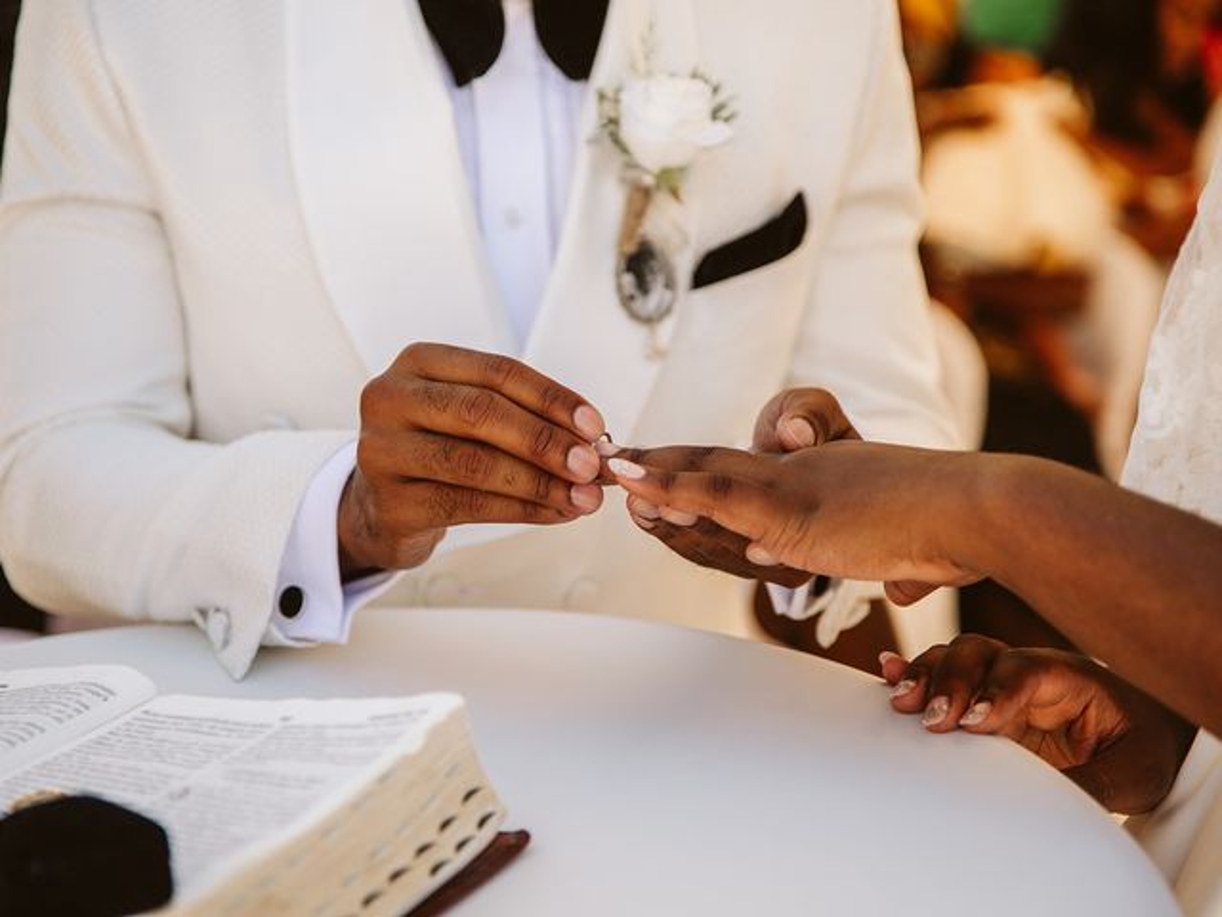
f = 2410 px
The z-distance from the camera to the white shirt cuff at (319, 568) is 40.9 inches.
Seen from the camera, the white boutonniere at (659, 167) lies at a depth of 45.1 inches.
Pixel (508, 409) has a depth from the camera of 37.3 inches.
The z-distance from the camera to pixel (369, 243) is 44.7 inches.
